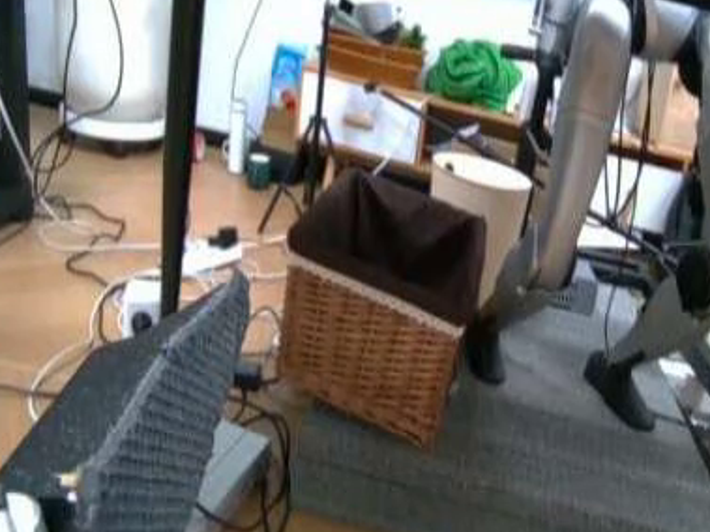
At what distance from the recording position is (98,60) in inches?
91.77

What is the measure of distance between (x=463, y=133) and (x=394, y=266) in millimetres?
923

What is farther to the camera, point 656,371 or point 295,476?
point 656,371

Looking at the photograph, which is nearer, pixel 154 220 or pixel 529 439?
pixel 529 439

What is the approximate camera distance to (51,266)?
165.2 centimetres

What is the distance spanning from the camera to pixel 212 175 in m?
2.502

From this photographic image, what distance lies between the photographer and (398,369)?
1.007m

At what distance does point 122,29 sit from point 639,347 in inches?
78.14

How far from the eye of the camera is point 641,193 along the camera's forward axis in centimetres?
221.3

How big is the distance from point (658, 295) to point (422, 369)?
0.486 meters

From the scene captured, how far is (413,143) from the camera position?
2306 mm

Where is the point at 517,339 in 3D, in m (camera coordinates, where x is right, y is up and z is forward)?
(0.393, -0.132, 1.412)

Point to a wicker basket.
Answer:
(379, 304)

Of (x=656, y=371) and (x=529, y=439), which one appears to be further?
(x=656, y=371)

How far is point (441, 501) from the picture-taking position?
3.246 ft

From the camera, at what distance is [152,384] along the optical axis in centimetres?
8.3

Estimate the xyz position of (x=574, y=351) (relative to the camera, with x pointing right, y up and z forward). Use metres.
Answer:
(0.532, -0.154, 1.404)

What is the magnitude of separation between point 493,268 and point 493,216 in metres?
0.091
